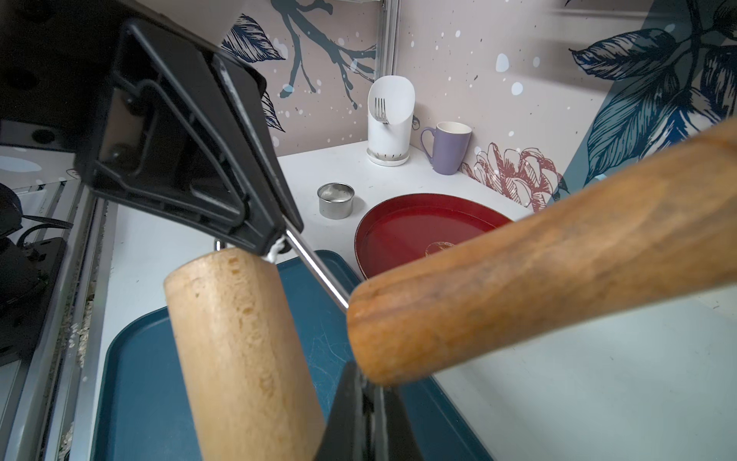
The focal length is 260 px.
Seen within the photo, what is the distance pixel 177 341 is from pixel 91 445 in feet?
0.762

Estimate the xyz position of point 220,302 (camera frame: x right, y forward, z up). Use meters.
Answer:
(-0.053, 0.091, -0.025)

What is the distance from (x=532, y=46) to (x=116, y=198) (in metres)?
0.649

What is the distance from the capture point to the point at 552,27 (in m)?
0.462

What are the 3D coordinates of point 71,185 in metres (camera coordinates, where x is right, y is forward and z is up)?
(-0.584, 0.504, 0.076)

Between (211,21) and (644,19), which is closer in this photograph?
(211,21)

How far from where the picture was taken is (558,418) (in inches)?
10.10

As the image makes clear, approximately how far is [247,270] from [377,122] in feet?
1.890

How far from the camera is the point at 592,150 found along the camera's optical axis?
464 mm

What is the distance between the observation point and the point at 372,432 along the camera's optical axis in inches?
2.72

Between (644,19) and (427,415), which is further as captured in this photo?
(644,19)

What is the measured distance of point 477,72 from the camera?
1.937 feet

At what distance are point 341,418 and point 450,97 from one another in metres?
0.724

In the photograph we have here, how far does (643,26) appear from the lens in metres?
0.379

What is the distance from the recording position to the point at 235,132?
0.315ft

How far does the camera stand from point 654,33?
373 mm

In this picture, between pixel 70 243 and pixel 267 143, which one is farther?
pixel 70 243
